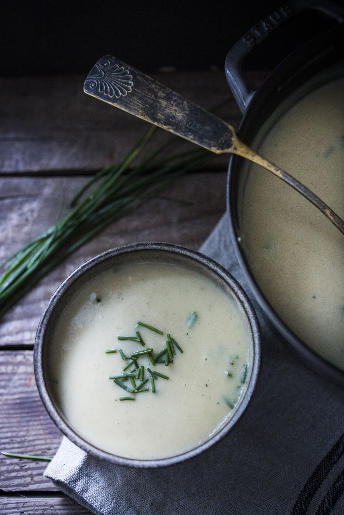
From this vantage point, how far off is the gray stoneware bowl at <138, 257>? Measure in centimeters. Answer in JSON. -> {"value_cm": 46.2}
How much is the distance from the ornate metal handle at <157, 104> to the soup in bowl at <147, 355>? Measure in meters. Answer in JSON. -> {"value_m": 0.145}
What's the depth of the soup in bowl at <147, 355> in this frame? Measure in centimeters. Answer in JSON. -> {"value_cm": 43.9}
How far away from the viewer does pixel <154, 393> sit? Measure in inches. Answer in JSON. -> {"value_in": 17.1}
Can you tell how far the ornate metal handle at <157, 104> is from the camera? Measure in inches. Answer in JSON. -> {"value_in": 17.5}
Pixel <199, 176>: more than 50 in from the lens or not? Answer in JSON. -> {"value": false}
